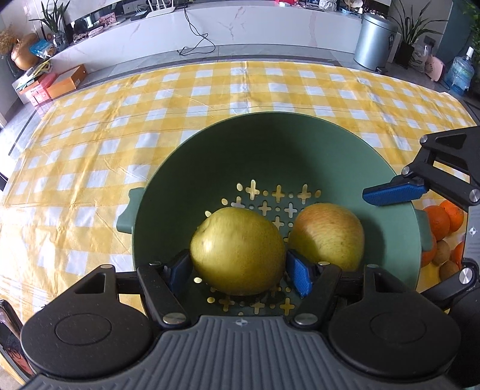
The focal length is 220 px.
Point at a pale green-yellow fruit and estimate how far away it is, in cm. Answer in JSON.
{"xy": [237, 249], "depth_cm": 12.0}
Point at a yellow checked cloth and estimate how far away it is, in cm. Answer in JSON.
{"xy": [104, 138], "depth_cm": 28.6}
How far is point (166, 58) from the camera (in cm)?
121.5
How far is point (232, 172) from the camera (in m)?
0.21
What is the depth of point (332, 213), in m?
0.15
